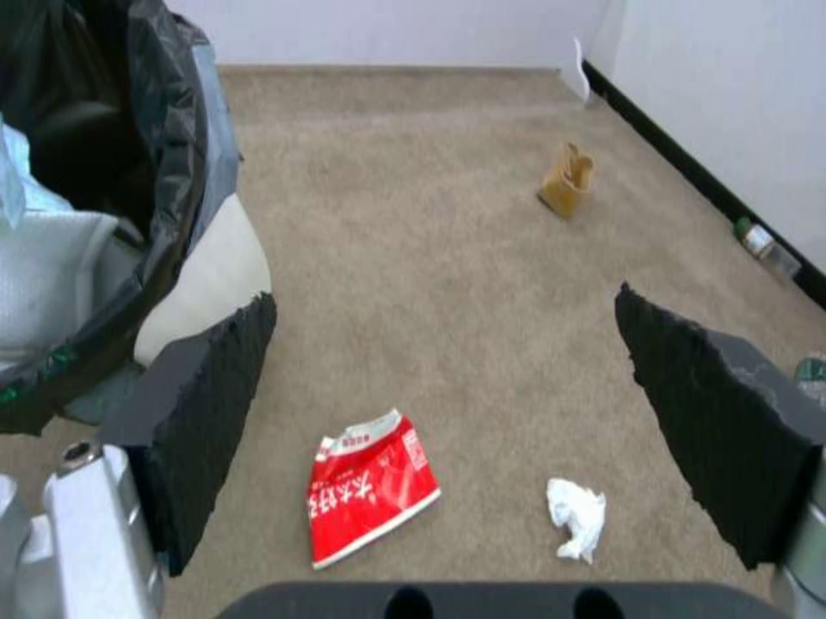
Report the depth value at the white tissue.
The camera sees the white tissue at a depth of 54.0 centimetres.
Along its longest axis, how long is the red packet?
Judging from the image, the red packet is about 15.3 centimetres long.
